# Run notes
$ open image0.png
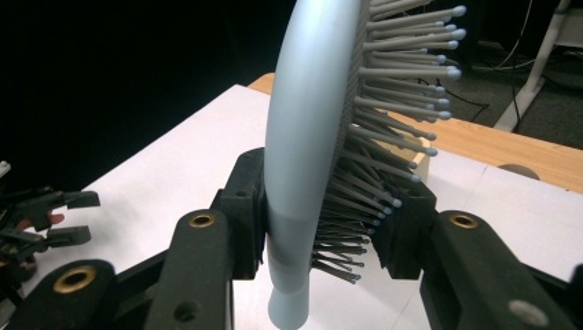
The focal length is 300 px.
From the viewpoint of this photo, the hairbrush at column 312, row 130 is 0.065 m away.
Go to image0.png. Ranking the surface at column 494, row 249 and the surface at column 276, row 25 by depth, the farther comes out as the surface at column 276, row 25.
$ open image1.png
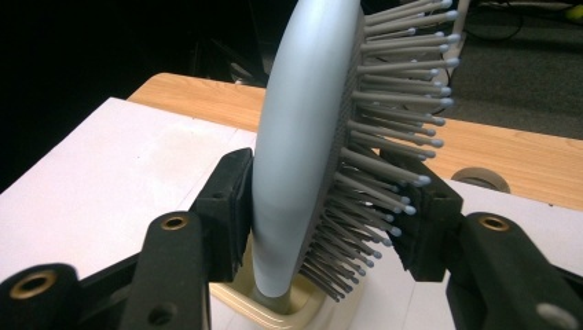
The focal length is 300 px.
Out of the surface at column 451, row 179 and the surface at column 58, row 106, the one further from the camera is the surface at column 58, row 106.
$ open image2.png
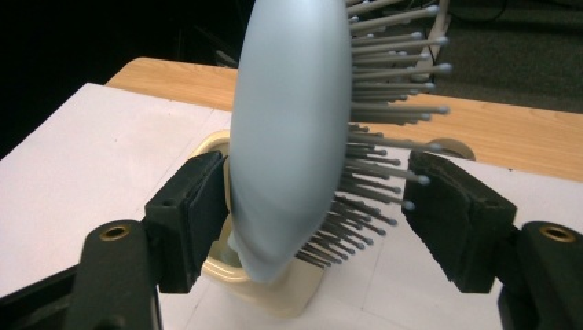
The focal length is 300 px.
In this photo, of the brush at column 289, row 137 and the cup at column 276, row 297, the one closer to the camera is the brush.
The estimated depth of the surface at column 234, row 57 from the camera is 1.477 m.
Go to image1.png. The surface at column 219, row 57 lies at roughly 1.452 m from the camera.
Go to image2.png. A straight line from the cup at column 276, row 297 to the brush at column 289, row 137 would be 0.123 m long.
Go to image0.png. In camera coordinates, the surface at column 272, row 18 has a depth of 1.519 m.
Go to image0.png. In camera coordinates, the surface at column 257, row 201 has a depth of 0.082 m.
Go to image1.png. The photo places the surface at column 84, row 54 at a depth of 1.058 m.
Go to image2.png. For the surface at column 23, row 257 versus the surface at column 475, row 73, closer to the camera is the surface at column 23, row 257.
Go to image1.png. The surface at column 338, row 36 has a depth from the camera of 0.069 m.
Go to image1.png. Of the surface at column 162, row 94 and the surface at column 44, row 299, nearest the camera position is the surface at column 44, row 299.
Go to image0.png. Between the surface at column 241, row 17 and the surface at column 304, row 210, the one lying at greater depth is the surface at column 241, row 17.
